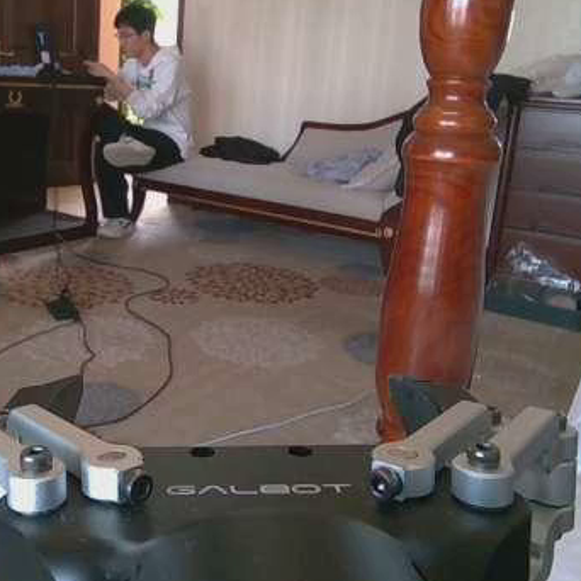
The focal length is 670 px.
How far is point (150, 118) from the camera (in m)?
3.54
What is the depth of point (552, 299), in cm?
276.5
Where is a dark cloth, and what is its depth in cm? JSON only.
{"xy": [230, 148], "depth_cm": 405.4}
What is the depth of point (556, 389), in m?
2.08
